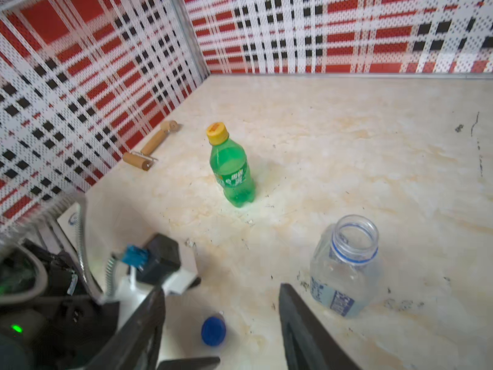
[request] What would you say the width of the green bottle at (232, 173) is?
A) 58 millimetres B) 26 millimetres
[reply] A) 58 millimetres
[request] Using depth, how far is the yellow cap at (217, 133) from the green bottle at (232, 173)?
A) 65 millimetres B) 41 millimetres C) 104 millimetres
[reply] A) 65 millimetres
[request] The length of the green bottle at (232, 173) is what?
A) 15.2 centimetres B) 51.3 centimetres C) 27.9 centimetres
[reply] A) 15.2 centimetres
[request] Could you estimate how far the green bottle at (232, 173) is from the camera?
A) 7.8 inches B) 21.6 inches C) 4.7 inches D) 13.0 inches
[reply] D) 13.0 inches
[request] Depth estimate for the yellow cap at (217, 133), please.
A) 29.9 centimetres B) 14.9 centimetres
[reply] A) 29.9 centimetres
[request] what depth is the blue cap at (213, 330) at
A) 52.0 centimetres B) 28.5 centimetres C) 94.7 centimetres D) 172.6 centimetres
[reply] B) 28.5 centimetres
